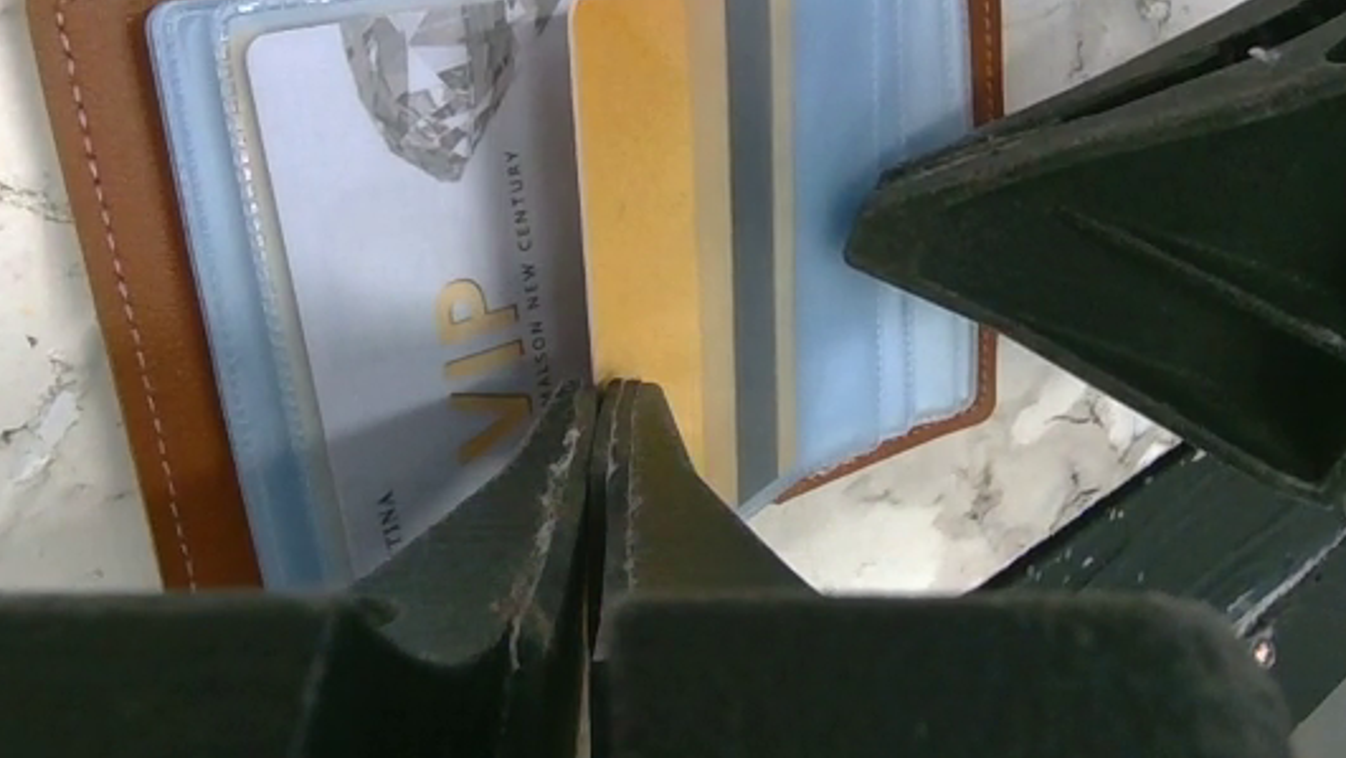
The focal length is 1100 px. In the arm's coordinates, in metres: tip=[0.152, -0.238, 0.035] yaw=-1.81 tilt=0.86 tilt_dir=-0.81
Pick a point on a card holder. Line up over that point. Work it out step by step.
Card holder: at (143, 24)
Spot straight below the gripper: (528, 363)
Gap right in the picture ≈ -0.052 m
Gap up in the picture ≈ 0.050 m
Picture right, in the arm's axes = (cos(yaw), sin(yaw)) = (cos(-1.81), sin(-1.81)) = (-0.237, -0.972)
Picture up, in the arm's axes = (-sin(yaw), cos(yaw)) = (0.972, -0.237)
Move = gap right × picture right + gap up × picture up = -0.052 × (-0.237, -0.972) + 0.050 × (0.972, -0.237) = (0.061, 0.039) m
Target = tip + move = (0.152, -0.238) + (0.061, 0.039) = (0.213, -0.199) m
Distance to move = √(0.061² + 0.039²) = 0.072 m
Already lined up (within 0.02 m)? 0.072 ≥ 0.02, so no
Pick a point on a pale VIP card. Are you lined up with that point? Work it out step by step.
Pale VIP card: at (411, 102)
Spot straight below the gripper: (528, 363)
Gap right in the picture ≈ -0.020 m
Gap up in the picture ≈ 0.040 m
Picture right, in the arm's axes = (cos(yaw), sin(yaw)) = (cos(-1.81), sin(-1.81)) = (-0.237, -0.972)
Picture up, in the arm's axes = (-sin(yaw), cos(yaw)) = (0.972, -0.237)
Move = gap right × picture right + gap up × picture up = -0.020 × (-0.237, -0.972) + 0.040 × (0.972, -0.237) = (0.044, 0.010) m
Target = tip + move = (0.152, -0.238) + (0.044, 0.010) = (0.196, -0.228) m
Distance to move = √(0.044² + 0.010²) = 0.045 m
Lined up (within 0.02 m)? 0.045 ≥ 0.02, so no
